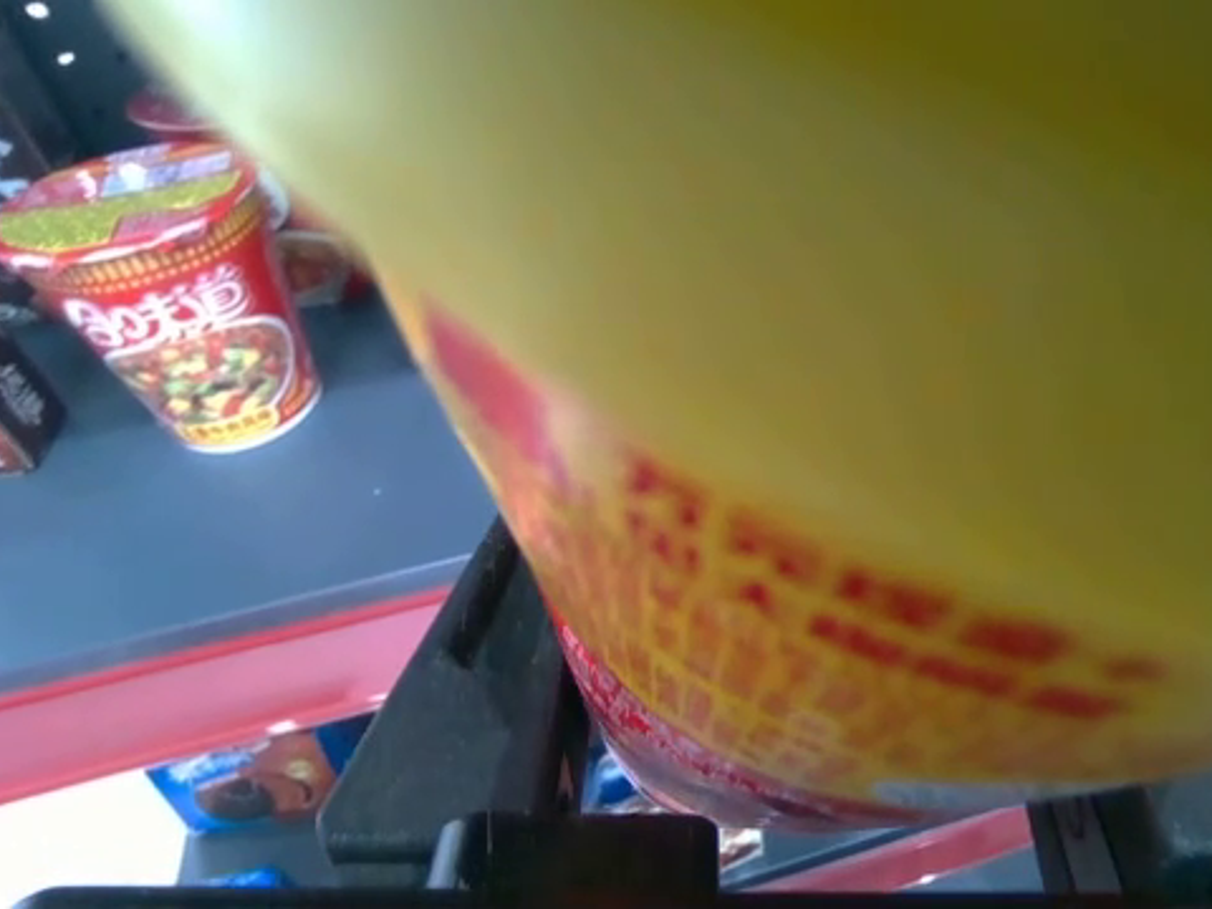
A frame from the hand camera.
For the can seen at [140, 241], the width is 8 cm.
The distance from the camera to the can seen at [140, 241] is 28 cm.
